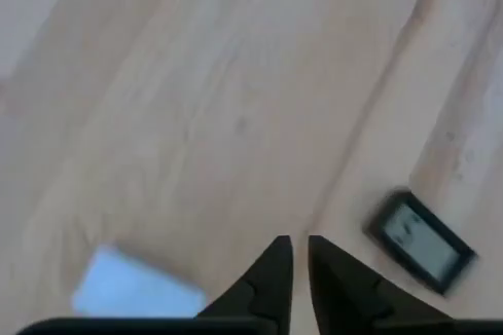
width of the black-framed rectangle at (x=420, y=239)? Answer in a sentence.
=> The black-framed rectangle at (x=420, y=239) measures 0.034m across.
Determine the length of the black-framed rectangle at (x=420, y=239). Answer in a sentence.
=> Judging from the image, the black-framed rectangle at (x=420, y=239) is about 0.062m long.
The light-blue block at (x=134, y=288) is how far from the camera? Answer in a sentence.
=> Relative to the camera, the light-blue block at (x=134, y=288) sits at a depth of 0.169m.
